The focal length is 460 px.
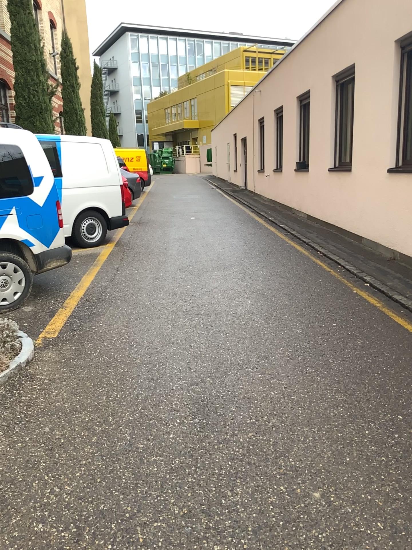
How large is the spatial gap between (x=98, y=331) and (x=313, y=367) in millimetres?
1898

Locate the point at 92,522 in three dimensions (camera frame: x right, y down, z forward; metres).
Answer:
(-0.49, 1.09, 1.97)

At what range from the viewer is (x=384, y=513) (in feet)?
6.60

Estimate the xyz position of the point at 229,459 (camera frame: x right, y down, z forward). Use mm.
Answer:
(127, 988, 2361)

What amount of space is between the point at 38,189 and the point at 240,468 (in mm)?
3769

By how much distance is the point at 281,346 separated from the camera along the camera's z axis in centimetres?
376

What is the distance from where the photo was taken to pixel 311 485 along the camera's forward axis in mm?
2170

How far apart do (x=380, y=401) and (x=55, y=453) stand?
1965mm

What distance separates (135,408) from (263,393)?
0.84m

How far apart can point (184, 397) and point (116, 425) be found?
0.50 m

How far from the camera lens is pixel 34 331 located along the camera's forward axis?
13.4 ft

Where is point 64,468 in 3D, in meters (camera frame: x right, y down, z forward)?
(-0.71, 1.01, 2.31)

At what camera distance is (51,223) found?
4.97 m

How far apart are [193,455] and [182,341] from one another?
4.87 feet

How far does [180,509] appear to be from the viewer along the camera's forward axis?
6.69ft

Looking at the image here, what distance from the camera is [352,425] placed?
265 centimetres

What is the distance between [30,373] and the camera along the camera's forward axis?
329 cm

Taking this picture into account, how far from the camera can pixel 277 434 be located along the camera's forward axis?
2.57m
